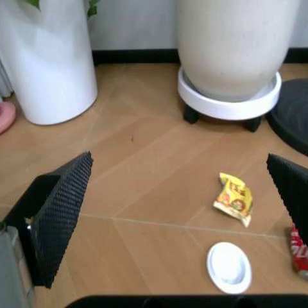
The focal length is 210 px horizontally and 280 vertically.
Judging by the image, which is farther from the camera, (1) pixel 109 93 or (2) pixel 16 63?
(1) pixel 109 93

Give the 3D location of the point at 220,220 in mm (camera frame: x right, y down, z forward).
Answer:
(179, 133, 547)

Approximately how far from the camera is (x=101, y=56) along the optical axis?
48.44 inches

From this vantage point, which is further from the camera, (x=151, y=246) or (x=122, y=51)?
(x=122, y=51)

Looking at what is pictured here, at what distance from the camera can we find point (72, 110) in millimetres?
882

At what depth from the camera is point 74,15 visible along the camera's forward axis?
0.776 meters

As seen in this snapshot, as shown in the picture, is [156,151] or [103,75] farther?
[103,75]

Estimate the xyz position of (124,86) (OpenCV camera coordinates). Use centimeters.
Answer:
(-14.9, -26.0, 105.8)

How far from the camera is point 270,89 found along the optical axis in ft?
2.441

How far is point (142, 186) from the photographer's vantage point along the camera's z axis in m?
0.640

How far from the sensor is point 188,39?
0.678 m

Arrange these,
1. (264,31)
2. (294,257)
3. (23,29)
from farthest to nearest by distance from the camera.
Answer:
1. (23,29)
2. (264,31)
3. (294,257)

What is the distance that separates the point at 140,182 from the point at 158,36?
2.448ft

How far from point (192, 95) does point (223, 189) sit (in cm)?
29.6

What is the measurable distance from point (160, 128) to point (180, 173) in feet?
0.673

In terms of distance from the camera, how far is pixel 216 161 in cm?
68.2

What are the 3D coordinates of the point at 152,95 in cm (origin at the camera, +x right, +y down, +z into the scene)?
(-0.8, -20.6, 97.6)

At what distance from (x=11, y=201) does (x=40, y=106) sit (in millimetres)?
319

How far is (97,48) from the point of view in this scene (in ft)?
4.056

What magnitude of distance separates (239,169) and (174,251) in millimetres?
301

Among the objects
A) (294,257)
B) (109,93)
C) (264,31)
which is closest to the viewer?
(294,257)

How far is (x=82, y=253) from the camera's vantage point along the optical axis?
52.0 centimetres

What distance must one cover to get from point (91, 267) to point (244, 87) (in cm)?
59.9
